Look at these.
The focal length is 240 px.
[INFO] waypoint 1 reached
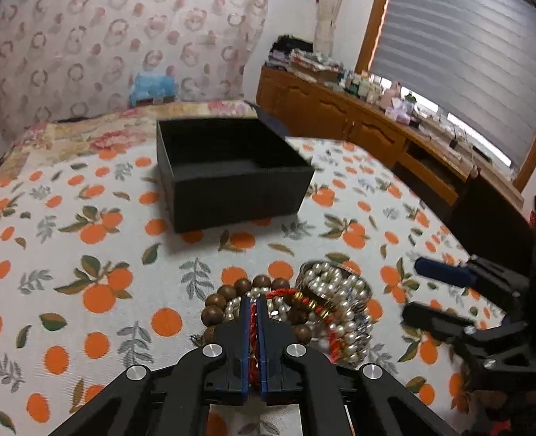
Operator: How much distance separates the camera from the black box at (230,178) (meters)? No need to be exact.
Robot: 0.2
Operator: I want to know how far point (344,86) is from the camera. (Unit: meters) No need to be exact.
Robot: 1.6
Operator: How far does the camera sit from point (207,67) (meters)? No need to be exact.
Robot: 1.7
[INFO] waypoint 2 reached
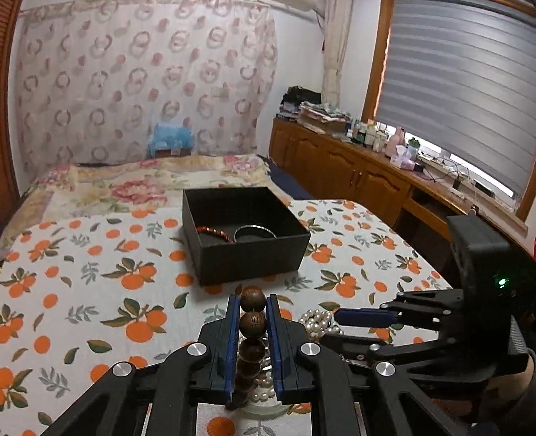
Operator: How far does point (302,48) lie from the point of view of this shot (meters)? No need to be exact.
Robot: 2.0
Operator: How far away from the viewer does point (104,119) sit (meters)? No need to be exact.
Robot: 1.5
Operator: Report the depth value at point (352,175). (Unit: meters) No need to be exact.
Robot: 1.6
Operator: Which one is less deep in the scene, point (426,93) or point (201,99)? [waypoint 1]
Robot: point (426,93)
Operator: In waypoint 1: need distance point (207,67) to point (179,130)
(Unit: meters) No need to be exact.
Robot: 2.0
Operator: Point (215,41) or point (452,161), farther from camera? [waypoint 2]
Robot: point (215,41)
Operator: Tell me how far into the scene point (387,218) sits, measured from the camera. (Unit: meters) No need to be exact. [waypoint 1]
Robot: 0.3
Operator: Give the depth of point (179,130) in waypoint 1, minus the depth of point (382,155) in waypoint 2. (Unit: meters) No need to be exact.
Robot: -1.4
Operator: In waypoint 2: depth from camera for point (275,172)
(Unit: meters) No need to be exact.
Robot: 1.5
